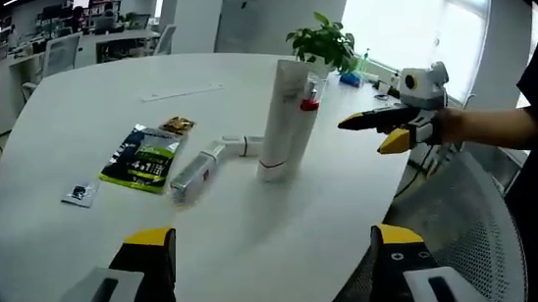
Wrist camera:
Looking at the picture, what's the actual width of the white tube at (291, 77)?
3.5 cm.

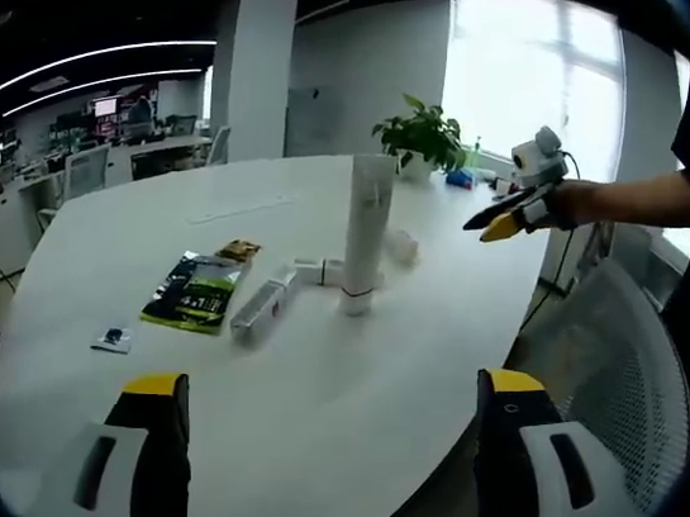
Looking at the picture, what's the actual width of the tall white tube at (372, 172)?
3.8 cm.

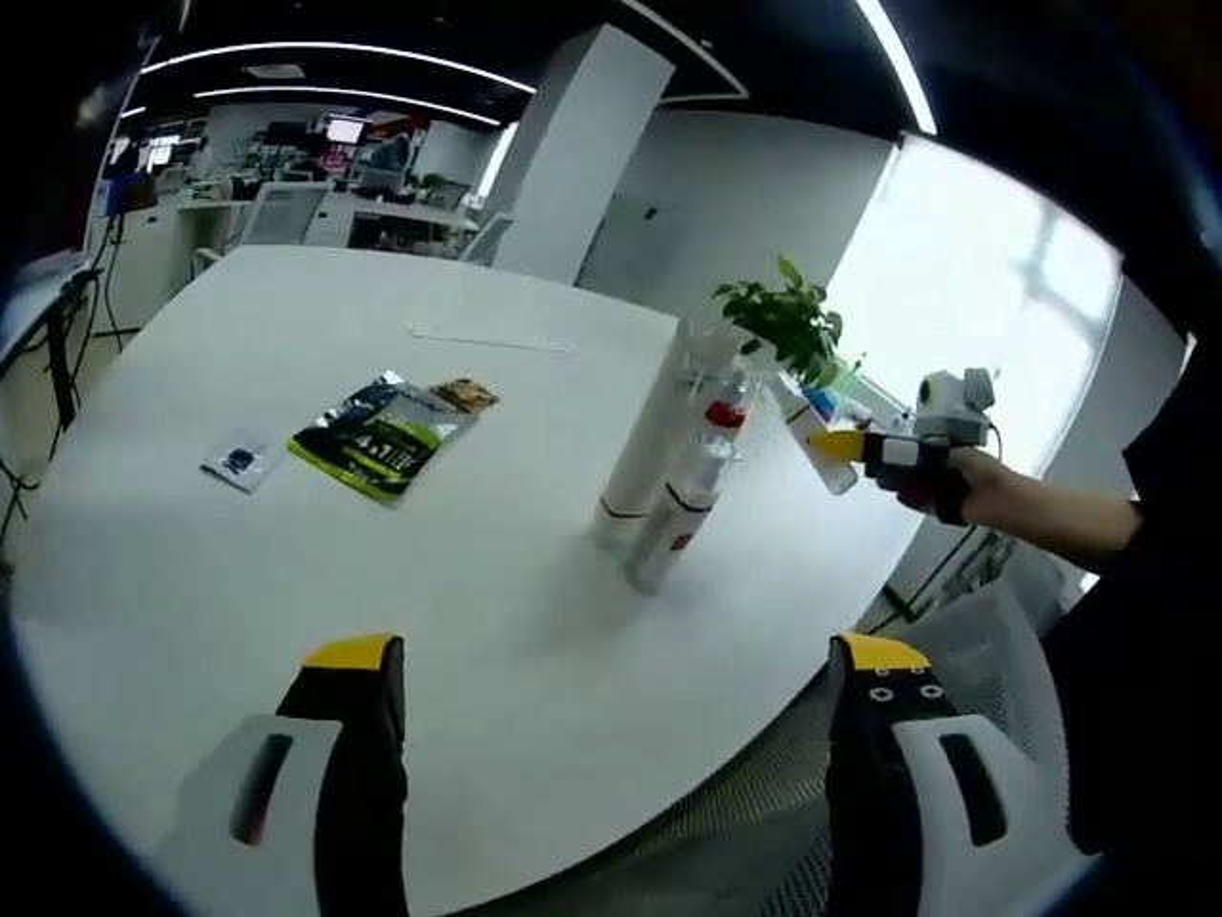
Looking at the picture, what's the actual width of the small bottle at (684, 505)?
3.3 cm.

